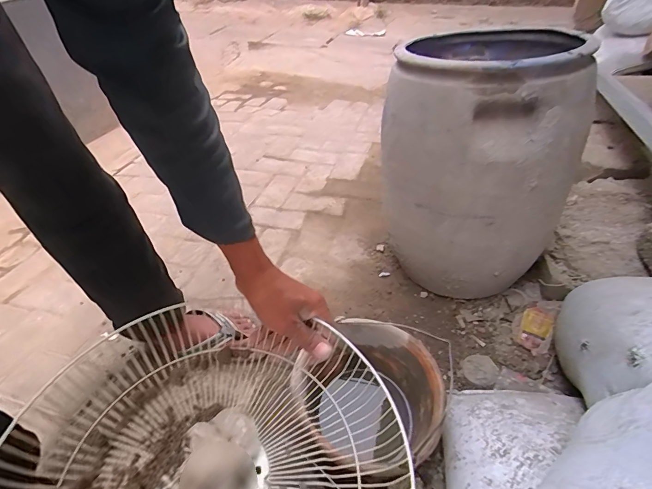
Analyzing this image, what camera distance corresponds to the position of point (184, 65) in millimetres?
324

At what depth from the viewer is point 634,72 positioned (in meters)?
1.362

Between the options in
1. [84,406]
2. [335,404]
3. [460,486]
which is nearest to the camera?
[335,404]

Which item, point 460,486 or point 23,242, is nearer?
point 460,486

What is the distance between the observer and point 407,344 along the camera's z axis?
0.624 m

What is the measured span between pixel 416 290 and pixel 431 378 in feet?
1.076

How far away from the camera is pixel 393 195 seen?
77.0cm

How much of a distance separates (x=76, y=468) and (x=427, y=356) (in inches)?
18.73

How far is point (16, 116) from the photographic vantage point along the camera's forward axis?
417 millimetres

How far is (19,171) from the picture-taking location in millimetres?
458

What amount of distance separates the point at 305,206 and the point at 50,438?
843 mm

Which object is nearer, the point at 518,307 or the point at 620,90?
the point at 518,307

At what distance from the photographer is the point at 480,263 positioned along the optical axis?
0.713 m

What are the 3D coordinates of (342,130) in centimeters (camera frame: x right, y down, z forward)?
(7.6, -51.3, 163.5)

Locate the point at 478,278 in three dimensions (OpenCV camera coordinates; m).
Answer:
(0.318, 0.072, 0.762)

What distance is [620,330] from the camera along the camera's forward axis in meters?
0.497

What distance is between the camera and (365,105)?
6.013 feet

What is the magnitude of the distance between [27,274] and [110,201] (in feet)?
2.286

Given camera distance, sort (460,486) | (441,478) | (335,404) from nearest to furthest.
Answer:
(335,404)
(460,486)
(441,478)

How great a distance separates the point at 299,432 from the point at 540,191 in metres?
0.548

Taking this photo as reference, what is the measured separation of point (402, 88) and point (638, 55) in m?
1.240

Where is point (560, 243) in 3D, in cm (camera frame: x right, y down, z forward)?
(54.9, -0.3, 85.2)

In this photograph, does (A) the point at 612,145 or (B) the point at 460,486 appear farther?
(A) the point at 612,145
